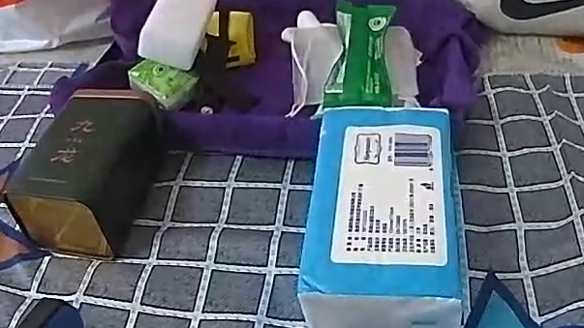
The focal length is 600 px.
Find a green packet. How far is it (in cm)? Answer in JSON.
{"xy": [356, 80], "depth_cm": 47.8}
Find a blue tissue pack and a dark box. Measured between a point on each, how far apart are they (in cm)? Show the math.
Blue tissue pack: pixel (384, 277), depth ≈ 31.3 cm
Dark box: pixel (76, 193), depth ≈ 36.2 cm
Offset across the image ≈ 19.9 cm
Depth offset = 36.2 − 31.3 = 4.9 cm
Straight-line distance = √(offset across the image² + depth offset²) = √(19.9² + 4.9²) = 20.5 cm
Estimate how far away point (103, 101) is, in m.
0.438
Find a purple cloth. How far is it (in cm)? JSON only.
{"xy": [448, 37], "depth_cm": 53.4}
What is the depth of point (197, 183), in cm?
45.2
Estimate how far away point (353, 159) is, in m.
0.382
